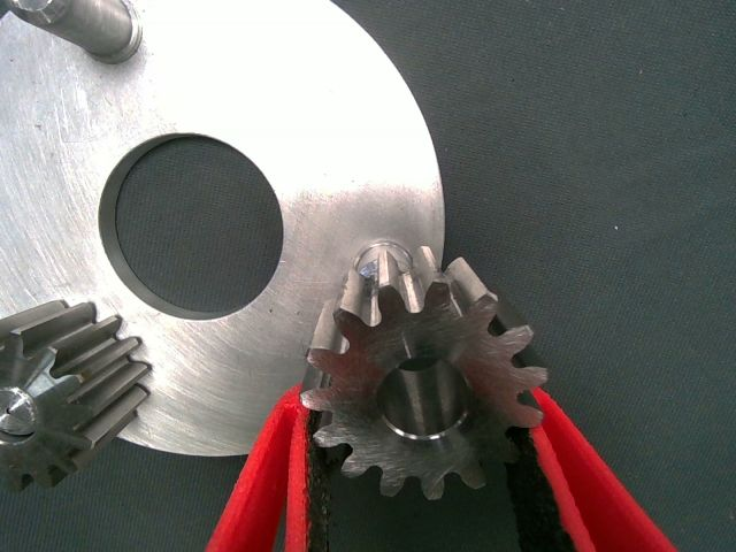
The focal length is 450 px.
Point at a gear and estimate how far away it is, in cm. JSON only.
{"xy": [420, 396], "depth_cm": 7.6}
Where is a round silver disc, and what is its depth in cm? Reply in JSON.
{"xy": [284, 81], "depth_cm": 11.3}
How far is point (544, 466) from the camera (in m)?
0.068
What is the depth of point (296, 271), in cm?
12.4
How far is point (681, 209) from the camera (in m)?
0.126
